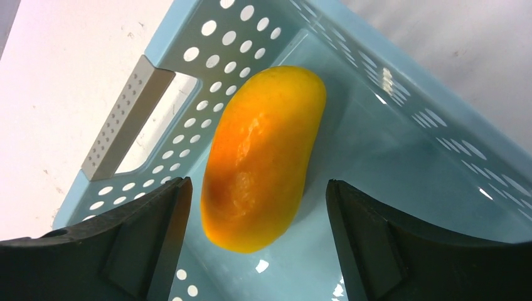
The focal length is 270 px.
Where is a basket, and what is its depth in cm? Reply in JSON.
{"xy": [407, 143], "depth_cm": 15.2}
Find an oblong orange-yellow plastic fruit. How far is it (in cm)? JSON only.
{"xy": [266, 130], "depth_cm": 13.1}
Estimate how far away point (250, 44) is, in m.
0.152
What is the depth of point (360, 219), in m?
0.102
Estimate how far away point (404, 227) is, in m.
0.079
